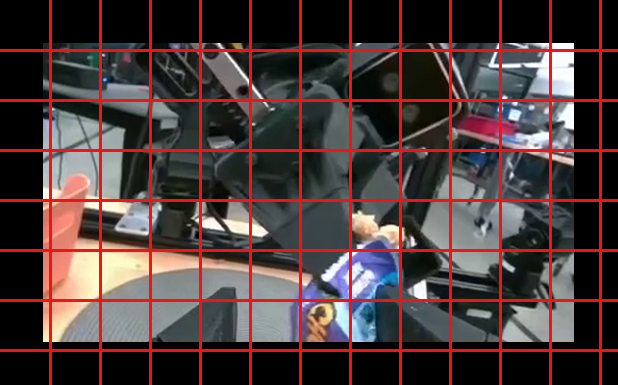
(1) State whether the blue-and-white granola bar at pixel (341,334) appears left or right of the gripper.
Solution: Right
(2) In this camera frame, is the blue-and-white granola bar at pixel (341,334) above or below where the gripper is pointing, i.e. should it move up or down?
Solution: Down
